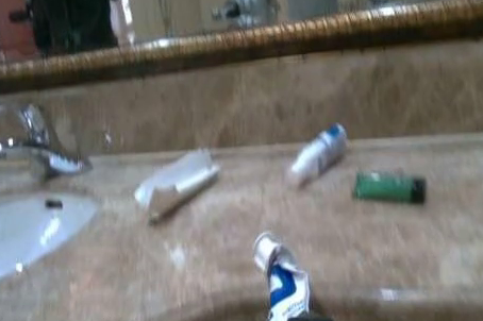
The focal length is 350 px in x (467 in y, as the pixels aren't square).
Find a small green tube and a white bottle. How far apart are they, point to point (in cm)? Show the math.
Small green tube: at (371, 186), depth ≈ 48.8 cm
White bottle: at (325, 149), depth ≈ 57.6 cm
Gap in the image plane ≈ 7.7 cm
Depth gap = 57.6 - 48.8 = 8.8 cm
Distance = √(gap in the image plane² + depth gap²) = √(7.7² + 8.8²) = 11.7 cm
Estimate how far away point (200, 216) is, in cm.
51.8
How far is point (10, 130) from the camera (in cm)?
82.5
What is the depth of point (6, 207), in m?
0.758
